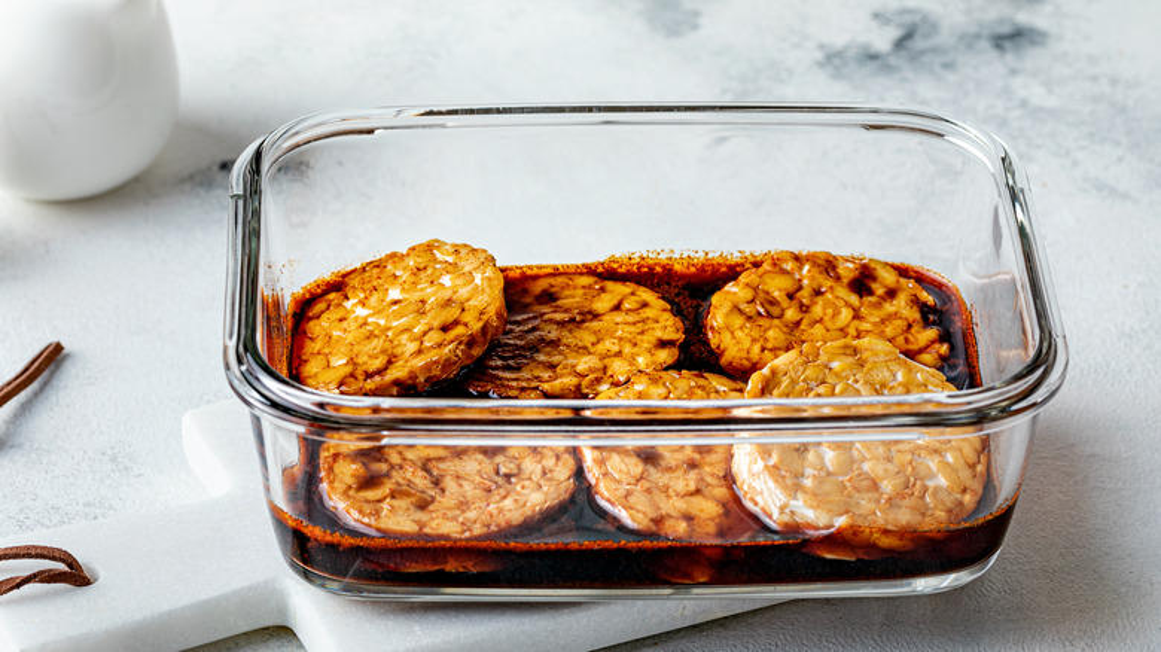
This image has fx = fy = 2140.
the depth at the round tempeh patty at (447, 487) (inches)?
20.0 in
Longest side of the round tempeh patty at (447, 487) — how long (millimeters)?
59 mm
